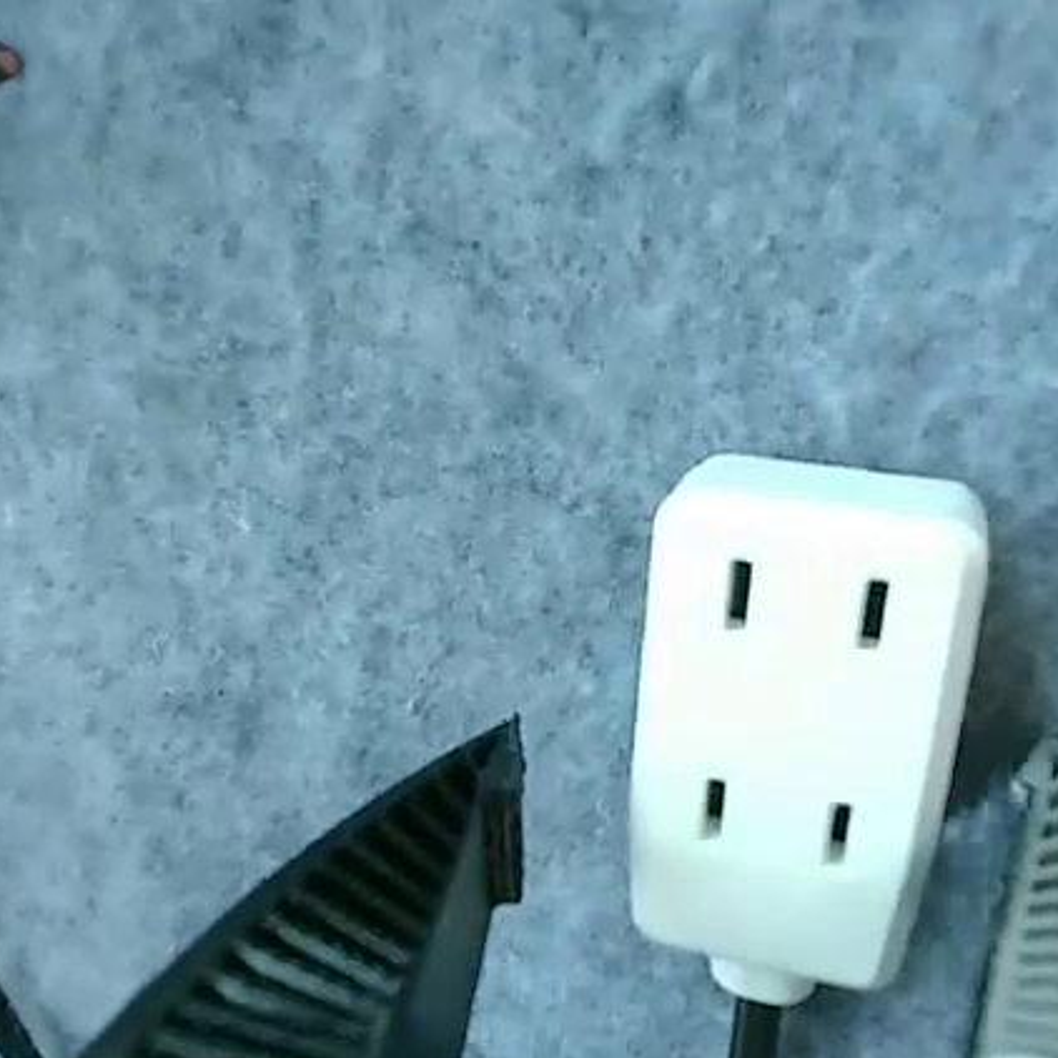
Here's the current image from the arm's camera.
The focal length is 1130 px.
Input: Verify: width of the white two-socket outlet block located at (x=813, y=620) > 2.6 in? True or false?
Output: false
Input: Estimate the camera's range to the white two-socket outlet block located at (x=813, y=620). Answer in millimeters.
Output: approx. 102 mm
